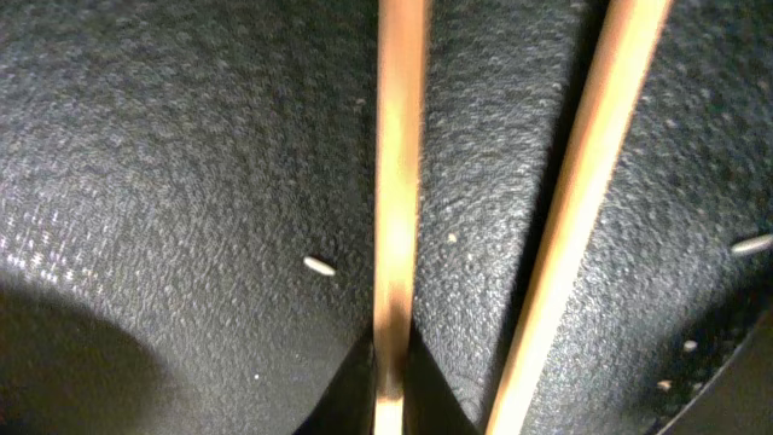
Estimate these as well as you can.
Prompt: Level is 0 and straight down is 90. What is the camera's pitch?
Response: 62 deg.

